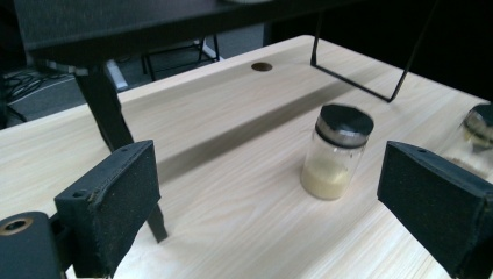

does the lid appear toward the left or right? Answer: Right.
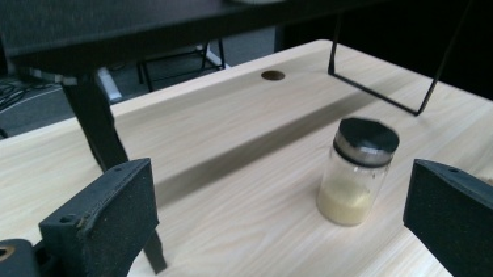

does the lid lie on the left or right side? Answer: Right.
